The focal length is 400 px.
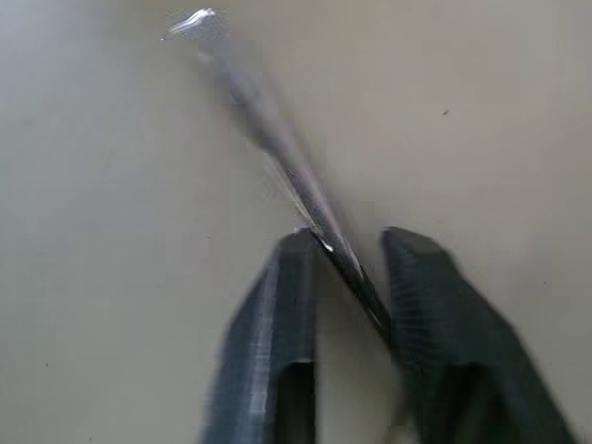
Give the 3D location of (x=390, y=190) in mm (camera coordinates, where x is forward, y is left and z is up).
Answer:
(109, -26, 9)

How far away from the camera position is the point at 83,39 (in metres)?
0.127

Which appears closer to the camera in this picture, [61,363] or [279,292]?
[279,292]

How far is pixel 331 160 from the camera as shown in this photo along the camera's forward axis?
111mm

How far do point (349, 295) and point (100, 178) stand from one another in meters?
0.077

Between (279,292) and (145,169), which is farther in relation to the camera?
(145,169)

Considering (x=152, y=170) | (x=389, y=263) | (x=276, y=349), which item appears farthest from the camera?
(x=152, y=170)

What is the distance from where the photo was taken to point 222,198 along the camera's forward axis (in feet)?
0.357

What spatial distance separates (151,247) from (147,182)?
0.019 m

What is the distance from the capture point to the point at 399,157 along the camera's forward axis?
113mm

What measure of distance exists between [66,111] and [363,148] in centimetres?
9.0

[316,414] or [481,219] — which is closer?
[316,414]

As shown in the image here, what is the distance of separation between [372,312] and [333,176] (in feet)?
0.127

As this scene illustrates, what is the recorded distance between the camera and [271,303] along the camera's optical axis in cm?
7.0

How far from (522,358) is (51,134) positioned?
131 mm

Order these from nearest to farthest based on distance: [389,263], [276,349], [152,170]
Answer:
[276,349] < [389,263] < [152,170]

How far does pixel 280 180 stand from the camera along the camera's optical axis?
0.109 metres

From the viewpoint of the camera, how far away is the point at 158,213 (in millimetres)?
109

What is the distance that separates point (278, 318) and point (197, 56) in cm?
9.1

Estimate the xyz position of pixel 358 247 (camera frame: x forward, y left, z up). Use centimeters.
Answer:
(9.7, -1.5, -0.6)

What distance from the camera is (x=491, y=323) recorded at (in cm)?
6.8

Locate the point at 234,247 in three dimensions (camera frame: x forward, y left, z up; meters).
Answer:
(0.105, 0.016, -0.007)

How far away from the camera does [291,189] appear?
0.354 ft
